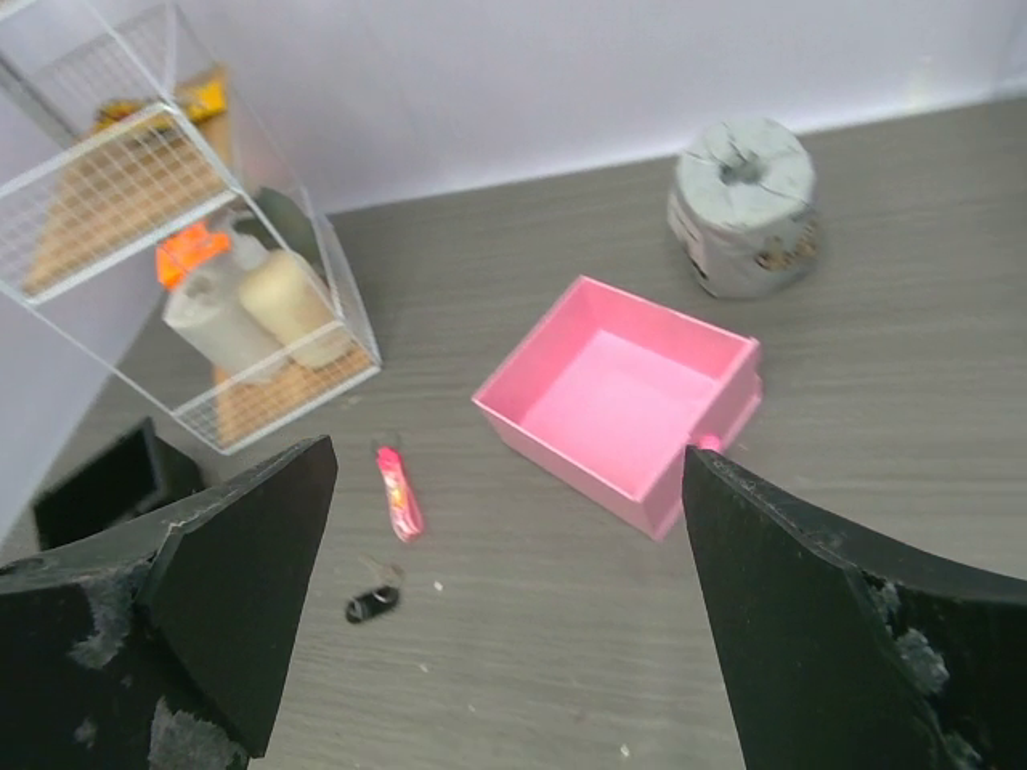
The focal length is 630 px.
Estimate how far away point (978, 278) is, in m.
0.498
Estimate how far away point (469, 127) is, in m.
0.760
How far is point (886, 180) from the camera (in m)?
0.587
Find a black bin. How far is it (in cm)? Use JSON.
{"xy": [116, 493], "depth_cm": 65.8}
